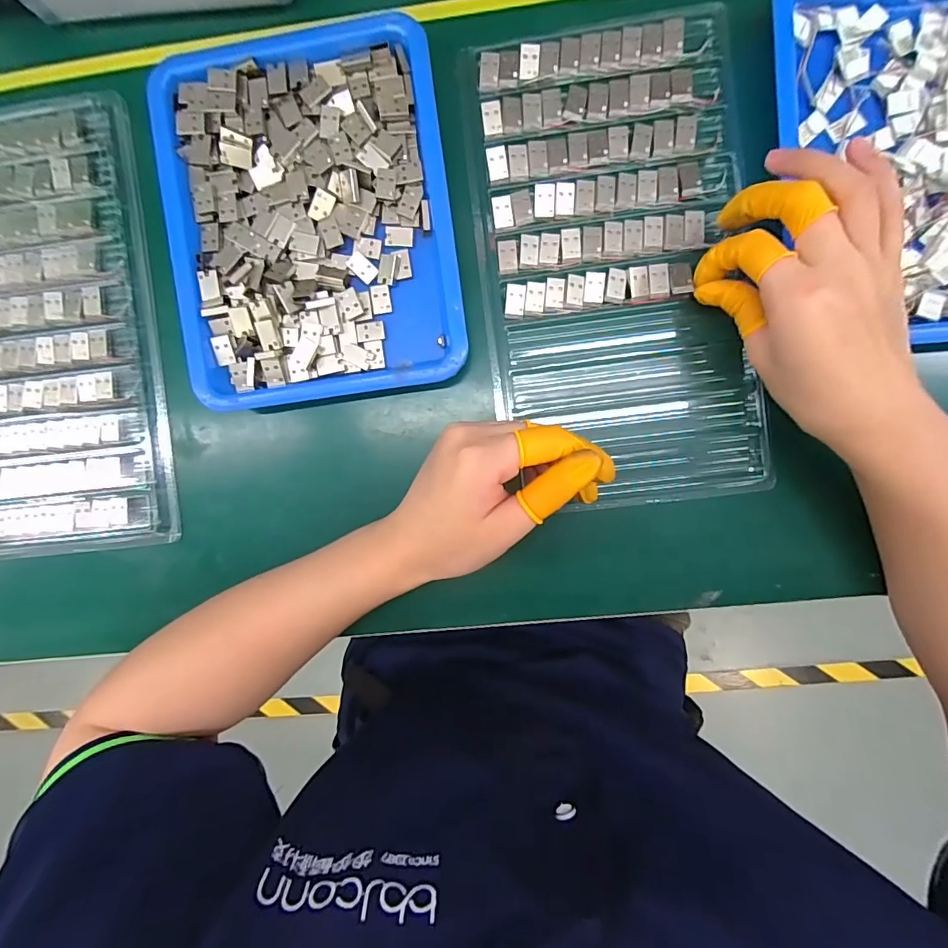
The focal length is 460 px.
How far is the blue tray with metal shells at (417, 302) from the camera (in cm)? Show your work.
Edge pixels: (281, 33), (332, 400)
Actual size ≈ 22.7 cm
Size in pixels = √((332 − 281)² + (400 − 33)²) = 371 px
Distance = focal length × actual size ÷ size in pixels = 460 × 22.7 ÷ 371 = 28.1 cm
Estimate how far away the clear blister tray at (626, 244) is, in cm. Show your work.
Edge pixels: (591, 27), (639, 503)
Actual size ≈ 29.6 cm
Size in pixels = √((639 − 591)² + (503 − 27)²) = 478 px
Distance = focal length × actual size ÷ size in pixels = 460 × 29.6 ÷ 478 = 28.5 cm
